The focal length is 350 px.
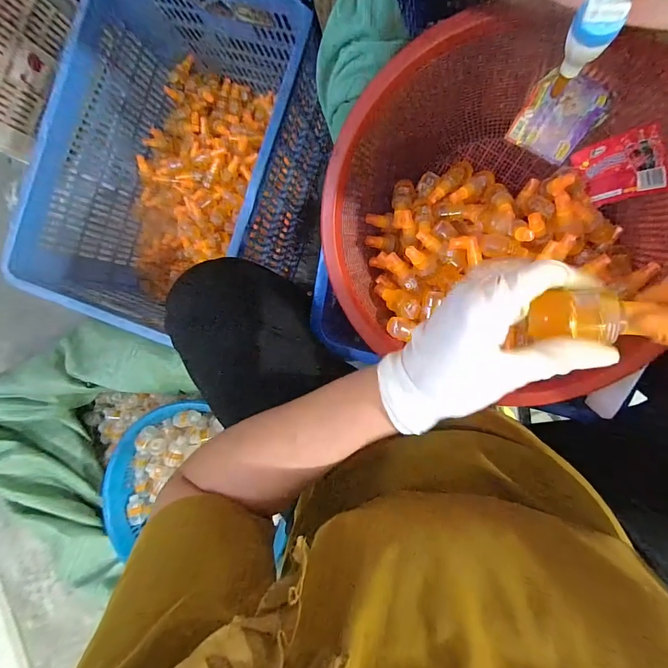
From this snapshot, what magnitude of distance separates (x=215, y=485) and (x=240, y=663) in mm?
149

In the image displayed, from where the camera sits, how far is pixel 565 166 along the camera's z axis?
455 millimetres

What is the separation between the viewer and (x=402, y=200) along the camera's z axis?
513mm

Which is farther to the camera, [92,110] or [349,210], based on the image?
[92,110]

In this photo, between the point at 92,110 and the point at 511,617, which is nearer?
the point at 511,617

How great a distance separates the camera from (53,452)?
34.26 inches

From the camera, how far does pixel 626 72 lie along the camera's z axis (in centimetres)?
34.3

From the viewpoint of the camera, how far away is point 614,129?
39.8cm

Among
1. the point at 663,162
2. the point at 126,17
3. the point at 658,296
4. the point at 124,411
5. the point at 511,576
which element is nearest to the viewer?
the point at 658,296

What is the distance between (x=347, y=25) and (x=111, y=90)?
59.1 centimetres

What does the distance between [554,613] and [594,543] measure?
0.07m

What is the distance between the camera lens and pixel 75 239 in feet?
2.55

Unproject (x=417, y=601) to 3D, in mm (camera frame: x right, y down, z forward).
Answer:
(45, 138, 190)

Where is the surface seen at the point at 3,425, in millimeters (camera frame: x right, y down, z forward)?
(-731, 197, 853)

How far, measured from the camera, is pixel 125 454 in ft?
2.51

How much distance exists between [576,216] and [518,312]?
32.5cm

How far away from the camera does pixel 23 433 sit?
856 mm

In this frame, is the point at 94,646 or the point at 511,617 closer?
the point at 511,617

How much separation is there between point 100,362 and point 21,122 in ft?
2.00

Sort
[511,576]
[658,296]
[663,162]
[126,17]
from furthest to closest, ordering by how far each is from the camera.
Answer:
[126,17] > [663,162] > [511,576] > [658,296]

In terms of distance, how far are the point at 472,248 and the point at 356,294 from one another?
0.544 feet

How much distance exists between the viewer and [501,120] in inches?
18.29

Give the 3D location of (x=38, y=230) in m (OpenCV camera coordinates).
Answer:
(-0.560, -0.203, 0.704)
